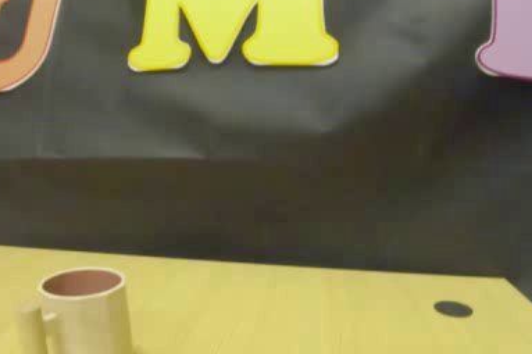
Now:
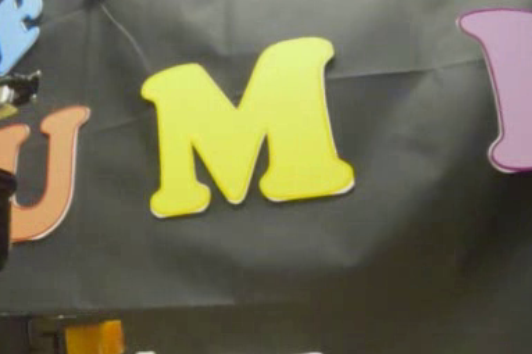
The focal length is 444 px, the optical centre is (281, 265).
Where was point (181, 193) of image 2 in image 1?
[160, 49]
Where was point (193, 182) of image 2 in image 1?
[175, 40]
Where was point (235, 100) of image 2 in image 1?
out of view
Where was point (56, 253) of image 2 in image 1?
[25, 103]
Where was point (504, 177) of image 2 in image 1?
[488, 79]
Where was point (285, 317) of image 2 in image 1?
[251, 177]
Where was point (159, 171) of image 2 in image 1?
[141, 28]
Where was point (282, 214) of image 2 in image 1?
[262, 78]
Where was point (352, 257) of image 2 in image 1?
[323, 130]
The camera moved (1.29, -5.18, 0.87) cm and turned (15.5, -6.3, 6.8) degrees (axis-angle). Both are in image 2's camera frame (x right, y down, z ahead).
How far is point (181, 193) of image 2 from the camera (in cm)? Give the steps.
Match in image 1: (160, 49)
Lens distortion: too large to triangulate
Depth by eye ≈ 77.7 cm
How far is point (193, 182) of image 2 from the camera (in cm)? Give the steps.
Match in image 1: (175, 40)
Lens distortion: too large to triangulate
Depth by eye ≈ 77.1 cm
